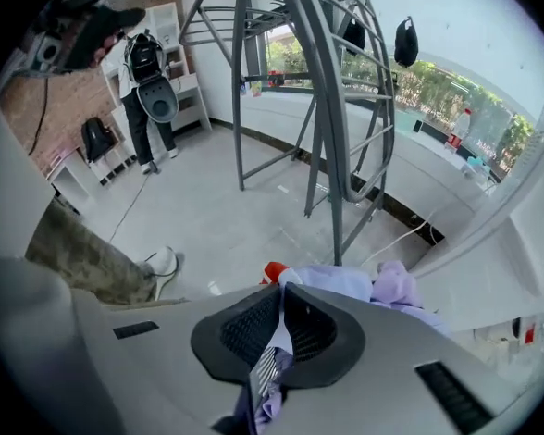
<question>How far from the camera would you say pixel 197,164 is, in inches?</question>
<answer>It's roughly 42 in from the lens.</answer>
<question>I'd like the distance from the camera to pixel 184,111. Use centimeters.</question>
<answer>Approximately 164 cm.</answer>
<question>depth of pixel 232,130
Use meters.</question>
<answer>Its depth is about 1.49 m.</answer>
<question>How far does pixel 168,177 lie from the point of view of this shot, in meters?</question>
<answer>1.01 m, roughly.</answer>
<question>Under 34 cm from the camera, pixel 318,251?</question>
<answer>No</answer>
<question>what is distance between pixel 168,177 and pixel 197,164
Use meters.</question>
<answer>Looks like 0.26 m.</answer>
